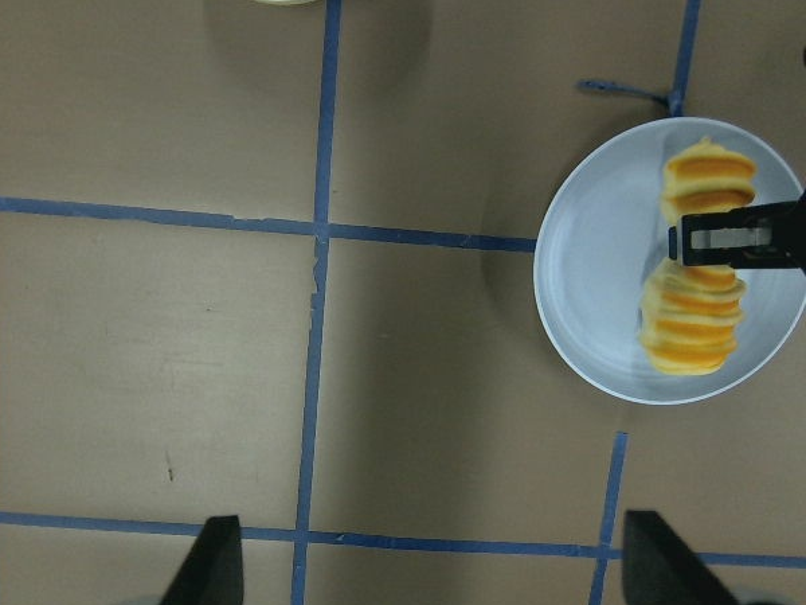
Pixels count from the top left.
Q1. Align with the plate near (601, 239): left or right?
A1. Right

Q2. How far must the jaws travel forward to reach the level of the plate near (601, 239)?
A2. 12.0 inches

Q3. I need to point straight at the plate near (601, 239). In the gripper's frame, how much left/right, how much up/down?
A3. Right 5.8 inches, up 2.7 inches

